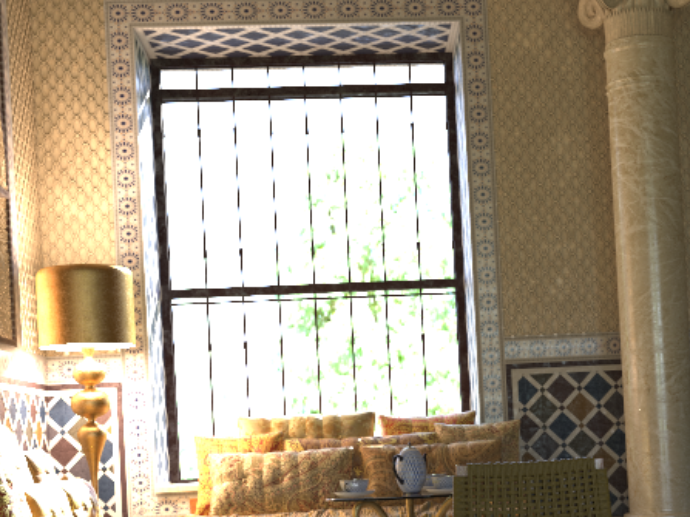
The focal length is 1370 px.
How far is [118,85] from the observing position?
40.1ft

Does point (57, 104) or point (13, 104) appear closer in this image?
point (13, 104)

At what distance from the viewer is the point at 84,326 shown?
10805 millimetres

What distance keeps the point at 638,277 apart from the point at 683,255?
446 millimetres

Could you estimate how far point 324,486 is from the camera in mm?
10955

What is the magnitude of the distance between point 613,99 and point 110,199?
4352 mm

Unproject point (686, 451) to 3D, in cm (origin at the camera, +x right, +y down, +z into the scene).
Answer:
(278, 156, 1088)

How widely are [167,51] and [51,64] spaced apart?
1.18 m

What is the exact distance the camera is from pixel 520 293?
12.0 meters

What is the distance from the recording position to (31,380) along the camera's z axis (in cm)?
1133

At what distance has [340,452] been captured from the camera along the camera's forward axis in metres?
11.1

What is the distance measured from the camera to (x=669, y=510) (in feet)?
35.3

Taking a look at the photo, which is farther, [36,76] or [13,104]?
[36,76]

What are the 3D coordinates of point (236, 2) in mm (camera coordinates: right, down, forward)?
(-906, -2185, 12314)

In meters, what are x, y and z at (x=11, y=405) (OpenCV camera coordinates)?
(-2.51, 1.13, 10.65)

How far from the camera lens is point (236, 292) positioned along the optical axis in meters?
12.9

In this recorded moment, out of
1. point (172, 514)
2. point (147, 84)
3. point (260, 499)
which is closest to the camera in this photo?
point (260, 499)

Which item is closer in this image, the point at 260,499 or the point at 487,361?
the point at 260,499

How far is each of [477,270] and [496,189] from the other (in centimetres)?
74

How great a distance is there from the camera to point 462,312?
12.9 m

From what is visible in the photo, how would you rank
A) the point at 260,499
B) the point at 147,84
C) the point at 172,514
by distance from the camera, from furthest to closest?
the point at 147,84
the point at 172,514
the point at 260,499

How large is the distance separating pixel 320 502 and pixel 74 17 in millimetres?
4686

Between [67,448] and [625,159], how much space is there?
529 cm
